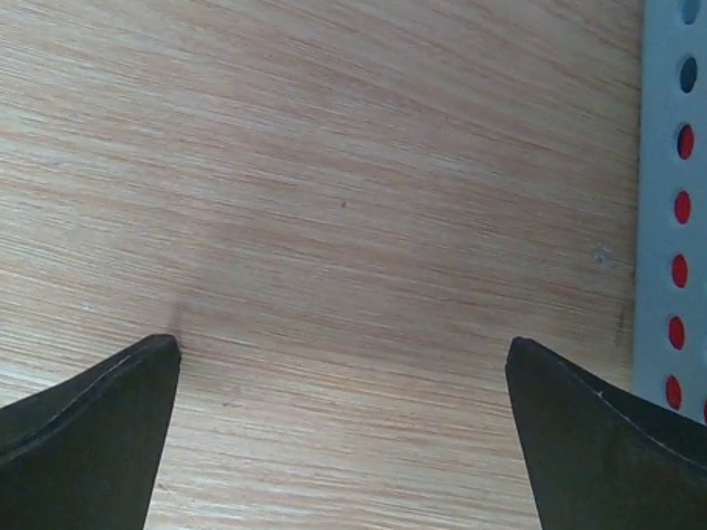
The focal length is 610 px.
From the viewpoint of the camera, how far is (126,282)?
15.0cm

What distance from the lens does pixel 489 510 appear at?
0.17 metres

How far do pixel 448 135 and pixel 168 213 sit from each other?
72 millimetres

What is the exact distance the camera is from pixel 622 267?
163 mm

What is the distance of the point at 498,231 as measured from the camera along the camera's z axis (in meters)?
0.16

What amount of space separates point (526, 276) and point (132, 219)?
10.1 centimetres

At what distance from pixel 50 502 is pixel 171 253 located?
7.2cm

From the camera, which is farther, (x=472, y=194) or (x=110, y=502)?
(x=472, y=194)

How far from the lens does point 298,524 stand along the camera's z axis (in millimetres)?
162

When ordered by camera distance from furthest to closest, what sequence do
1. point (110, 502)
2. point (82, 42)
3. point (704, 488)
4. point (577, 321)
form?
point (577, 321) > point (82, 42) > point (110, 502) > point (704, 488)

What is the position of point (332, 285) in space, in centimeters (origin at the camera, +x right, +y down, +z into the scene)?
(-0.5, 0.5, 15.5)

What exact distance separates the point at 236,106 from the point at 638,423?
0.363 feet

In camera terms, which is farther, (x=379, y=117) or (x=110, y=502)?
(x=379, y=117)

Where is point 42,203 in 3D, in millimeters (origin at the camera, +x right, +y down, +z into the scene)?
(-74, -15, 145)

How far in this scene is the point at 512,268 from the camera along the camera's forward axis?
160 millimetres

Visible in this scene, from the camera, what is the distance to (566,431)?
0.356 ft

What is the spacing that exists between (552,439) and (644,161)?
3.07 inches

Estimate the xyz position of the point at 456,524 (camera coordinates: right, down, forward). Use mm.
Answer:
(29, 72, 167)

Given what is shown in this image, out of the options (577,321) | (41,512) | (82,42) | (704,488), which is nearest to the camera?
(704,488)

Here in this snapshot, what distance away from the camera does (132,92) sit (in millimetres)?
145

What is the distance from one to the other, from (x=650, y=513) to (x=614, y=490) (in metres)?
0.01

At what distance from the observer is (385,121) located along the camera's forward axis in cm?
15.2

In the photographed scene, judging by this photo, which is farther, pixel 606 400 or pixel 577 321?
pixel 577 321
